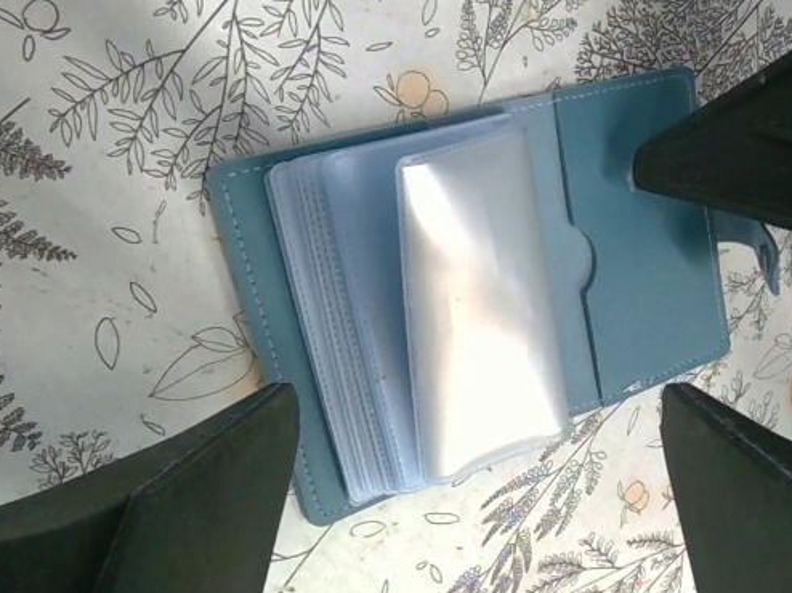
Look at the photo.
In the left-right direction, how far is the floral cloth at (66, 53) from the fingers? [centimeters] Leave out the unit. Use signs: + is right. -9
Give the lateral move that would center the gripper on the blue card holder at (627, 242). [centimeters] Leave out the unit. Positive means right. +5
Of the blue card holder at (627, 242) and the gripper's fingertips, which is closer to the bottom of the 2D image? the gripper's fingertips
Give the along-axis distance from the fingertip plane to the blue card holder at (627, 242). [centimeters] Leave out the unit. 8
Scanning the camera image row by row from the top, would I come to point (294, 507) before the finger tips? no
